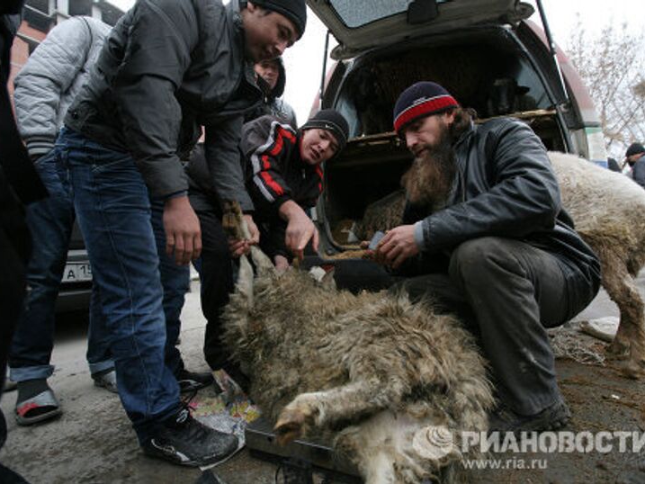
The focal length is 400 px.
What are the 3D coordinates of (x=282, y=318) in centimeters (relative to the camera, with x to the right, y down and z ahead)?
(-22, 42, 218)

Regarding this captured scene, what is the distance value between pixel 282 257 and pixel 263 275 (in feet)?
1.75

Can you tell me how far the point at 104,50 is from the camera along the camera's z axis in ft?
5.85

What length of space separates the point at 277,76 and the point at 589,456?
316 centimetres

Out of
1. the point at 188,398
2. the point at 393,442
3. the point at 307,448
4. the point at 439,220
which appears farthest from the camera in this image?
the point at 188,398

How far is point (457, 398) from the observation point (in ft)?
5.09

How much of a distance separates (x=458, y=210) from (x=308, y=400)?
1293mm

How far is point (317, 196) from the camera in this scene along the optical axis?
10.6ft

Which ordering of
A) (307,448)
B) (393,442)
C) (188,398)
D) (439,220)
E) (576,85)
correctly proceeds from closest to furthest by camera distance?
(393,442) → (307,448) → (439,220) → (188,398) → (576,85)

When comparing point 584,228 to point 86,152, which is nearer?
point 86,152

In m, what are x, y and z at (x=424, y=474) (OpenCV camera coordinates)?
(0.34, 0.78, 1.34)

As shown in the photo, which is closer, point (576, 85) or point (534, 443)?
point (534, 443)

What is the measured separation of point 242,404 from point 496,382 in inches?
57.9

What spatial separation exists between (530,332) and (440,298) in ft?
2.07

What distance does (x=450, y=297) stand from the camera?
2.47 metres

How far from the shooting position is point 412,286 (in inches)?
102

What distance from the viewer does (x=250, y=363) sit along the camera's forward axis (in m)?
2.17

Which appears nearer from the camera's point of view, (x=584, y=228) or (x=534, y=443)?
(x=534, y=443)

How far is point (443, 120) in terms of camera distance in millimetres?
2585

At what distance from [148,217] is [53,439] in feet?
4.37

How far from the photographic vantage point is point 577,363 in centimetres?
296

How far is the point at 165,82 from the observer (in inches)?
63.8

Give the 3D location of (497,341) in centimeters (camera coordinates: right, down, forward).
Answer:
(85, 48, 195)
